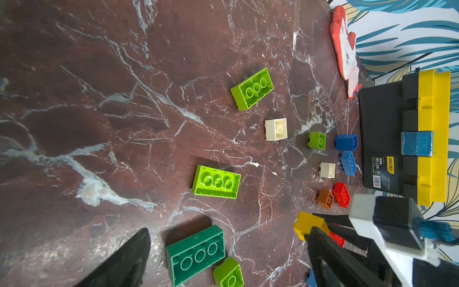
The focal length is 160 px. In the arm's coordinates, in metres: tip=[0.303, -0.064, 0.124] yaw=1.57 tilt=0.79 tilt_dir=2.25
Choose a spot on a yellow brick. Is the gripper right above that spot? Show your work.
Yellow brick: pixel (306, 222)
Going straight down, the gripper lands at: (169, 190)
Error right in the picture ~ 0.186 m
Error up in the picture ~ -0.065 m
Picture right, in the arm's axes = (cos(yaw), sin(yaw)) = (cos(1.57), sin(1.57)) = (0.001, 1.000)
Picture up, in the arm's axes = (-sin(yaw), cos(yaw)) = (-1.000, 0.001)
Move = error right * picture right + error up * picture up = 0.186 * (0.001, 1.000) + (-0.065) * (-1.000, 0.001) = (0.065, 0.186) m
New position = tip + move = (0.303, -0.064) + (0.065, 0.186) = (0.368, 0.122) m
Distance to move = sqrt(0.065**2 + 0.186**2) = 0.197 m
Lined up (within 0.02 m)? 0.197 >= 0.02, so no
